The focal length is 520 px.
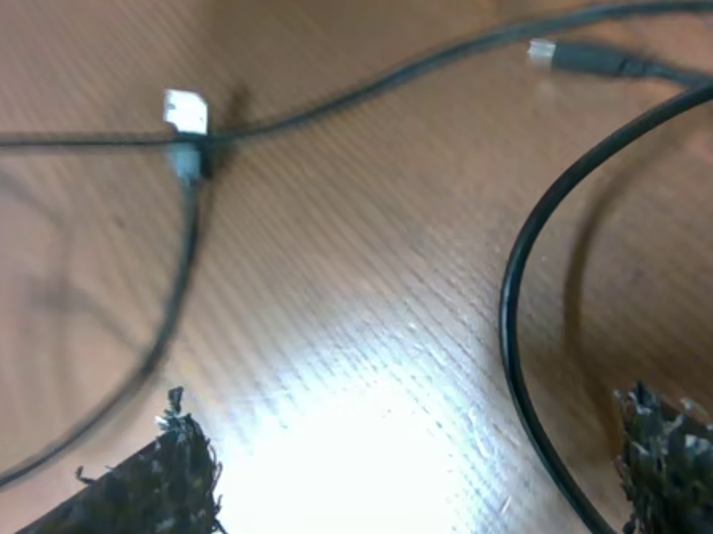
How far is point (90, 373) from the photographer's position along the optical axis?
0.228 m

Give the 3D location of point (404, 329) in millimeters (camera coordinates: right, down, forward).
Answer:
(16, 20, 169)

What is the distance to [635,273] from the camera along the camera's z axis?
141 millimetres

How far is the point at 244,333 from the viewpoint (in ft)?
0.644

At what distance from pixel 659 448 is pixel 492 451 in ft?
0.253

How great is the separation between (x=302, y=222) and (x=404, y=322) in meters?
0.055

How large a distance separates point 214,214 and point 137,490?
0.147 metres

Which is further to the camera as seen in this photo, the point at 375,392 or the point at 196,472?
the point at 375,392

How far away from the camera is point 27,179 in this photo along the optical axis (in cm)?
26.6

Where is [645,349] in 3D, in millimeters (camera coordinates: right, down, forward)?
(80, 23, 137)

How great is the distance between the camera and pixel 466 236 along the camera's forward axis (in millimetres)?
164

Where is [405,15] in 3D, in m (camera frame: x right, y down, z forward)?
(0.018, -0.091, 0.185)

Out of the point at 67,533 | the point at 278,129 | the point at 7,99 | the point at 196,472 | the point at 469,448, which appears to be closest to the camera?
the point at 67,533

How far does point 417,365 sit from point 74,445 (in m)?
0.157

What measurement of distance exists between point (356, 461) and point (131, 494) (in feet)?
0.348

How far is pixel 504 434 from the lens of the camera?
0.151m

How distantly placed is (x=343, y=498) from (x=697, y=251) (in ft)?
0.432

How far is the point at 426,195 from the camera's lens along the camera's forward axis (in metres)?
0.172

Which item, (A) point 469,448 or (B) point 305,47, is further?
(B) point 305,47

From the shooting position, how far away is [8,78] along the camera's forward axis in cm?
28.4

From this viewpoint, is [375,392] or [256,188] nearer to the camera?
[375,392]

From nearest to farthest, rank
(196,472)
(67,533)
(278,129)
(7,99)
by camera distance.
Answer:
(67,533)
(196,472)
(278,129)
(7,99)

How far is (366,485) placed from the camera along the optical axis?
0.550 ft
